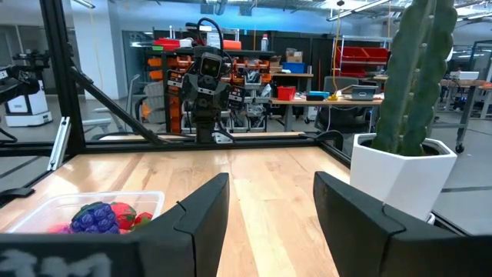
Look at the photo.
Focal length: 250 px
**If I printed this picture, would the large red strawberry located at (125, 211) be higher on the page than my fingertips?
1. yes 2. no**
2

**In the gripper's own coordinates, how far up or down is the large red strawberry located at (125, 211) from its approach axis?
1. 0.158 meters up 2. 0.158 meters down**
2

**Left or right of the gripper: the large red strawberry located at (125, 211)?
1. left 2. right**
1

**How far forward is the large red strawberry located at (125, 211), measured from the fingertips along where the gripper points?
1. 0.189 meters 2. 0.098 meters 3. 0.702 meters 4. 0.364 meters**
1

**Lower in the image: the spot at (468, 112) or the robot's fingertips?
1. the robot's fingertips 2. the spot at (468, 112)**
1

